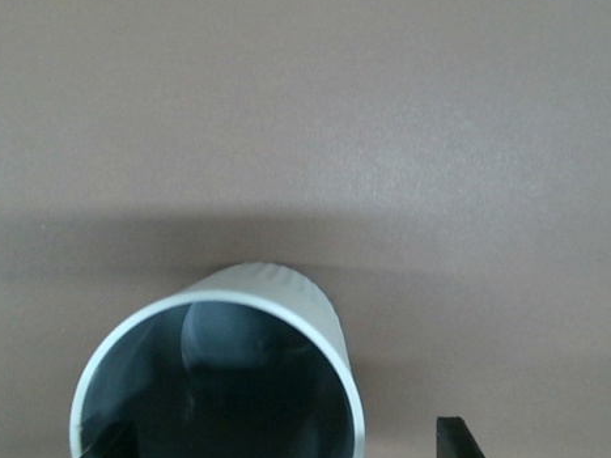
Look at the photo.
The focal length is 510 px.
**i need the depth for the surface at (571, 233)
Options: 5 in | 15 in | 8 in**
8 in

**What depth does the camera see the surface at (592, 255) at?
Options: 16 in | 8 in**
8 in

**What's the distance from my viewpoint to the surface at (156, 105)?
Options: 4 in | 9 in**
9 in

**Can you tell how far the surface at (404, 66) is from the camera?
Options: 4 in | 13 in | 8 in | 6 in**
8 in

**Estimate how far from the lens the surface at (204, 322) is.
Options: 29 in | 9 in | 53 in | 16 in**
9 in

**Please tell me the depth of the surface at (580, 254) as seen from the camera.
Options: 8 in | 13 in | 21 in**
8 in

